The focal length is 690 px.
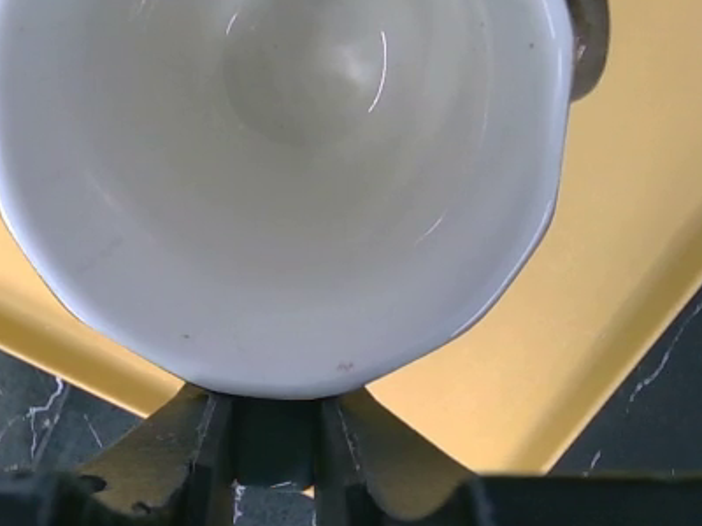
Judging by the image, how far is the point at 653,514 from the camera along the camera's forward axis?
1.35 inches

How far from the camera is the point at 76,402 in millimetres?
240

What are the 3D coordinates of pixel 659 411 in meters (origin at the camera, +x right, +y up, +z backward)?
(0.103, -0.050, -0.241)

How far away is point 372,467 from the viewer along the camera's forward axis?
81mm

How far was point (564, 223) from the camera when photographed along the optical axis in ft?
0.701

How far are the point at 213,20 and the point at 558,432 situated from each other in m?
0.185

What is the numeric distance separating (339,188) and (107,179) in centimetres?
3.7

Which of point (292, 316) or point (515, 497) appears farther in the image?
point (292, 316)

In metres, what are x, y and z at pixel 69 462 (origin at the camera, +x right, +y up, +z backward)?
(-0.106, -0.075, -0.249)

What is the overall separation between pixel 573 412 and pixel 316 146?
0.523ft

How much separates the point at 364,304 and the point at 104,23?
0.183ft

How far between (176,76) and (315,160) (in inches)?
1.00

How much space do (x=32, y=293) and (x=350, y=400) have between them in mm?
158

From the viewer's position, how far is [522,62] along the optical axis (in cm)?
9.1

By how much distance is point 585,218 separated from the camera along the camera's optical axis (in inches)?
8.40

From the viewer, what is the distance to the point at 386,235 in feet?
0.349

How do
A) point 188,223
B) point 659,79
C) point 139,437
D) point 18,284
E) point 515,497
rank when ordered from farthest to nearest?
point 18,284 > point 659,79 > point 188,223 > point 139,437 > point 515,497

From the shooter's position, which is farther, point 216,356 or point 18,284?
point 18,284

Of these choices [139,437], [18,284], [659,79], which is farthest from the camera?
[18,284]

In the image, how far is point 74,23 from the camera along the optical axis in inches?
3.62

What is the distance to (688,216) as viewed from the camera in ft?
0.699

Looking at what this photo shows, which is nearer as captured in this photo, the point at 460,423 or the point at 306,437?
the point at 306,437

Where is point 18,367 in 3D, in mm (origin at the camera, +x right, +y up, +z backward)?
(-119, -37, -235)
